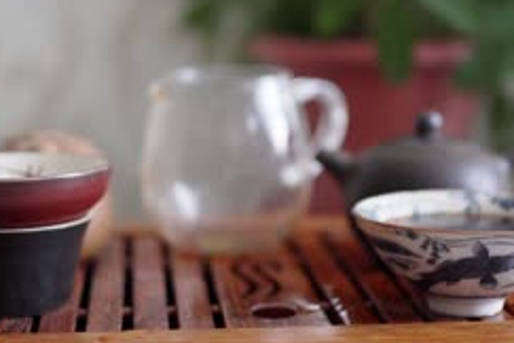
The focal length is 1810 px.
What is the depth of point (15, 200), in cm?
76.0
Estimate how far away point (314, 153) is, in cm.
92.9
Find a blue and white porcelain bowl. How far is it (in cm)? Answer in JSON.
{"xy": [466, 244], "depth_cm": 75.4}
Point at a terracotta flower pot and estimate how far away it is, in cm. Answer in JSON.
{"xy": [375, 92], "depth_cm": 116.4}
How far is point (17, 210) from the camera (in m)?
0.763
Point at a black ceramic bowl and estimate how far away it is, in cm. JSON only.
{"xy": [3, 267], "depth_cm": 77.2}
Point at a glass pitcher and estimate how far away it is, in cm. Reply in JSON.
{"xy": [233, 153], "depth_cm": 90.2}
